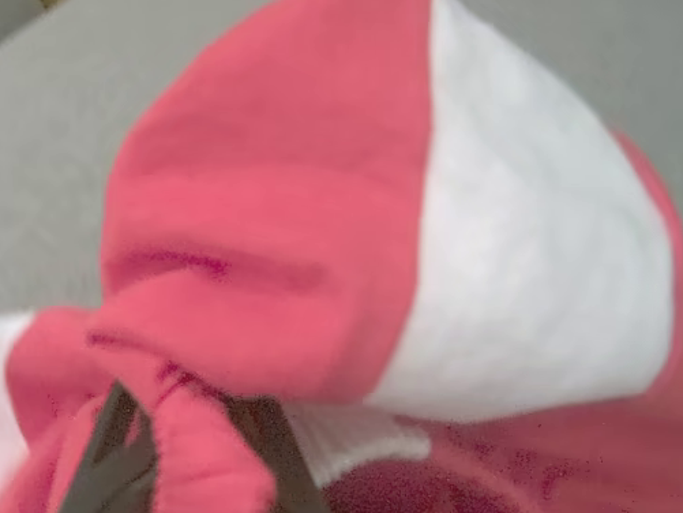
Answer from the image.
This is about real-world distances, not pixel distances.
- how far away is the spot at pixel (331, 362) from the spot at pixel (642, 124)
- about 286 millimetres
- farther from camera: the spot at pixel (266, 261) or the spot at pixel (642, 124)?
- the spot at pixel (642, 124)
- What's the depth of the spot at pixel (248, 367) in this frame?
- about 81 millimetres
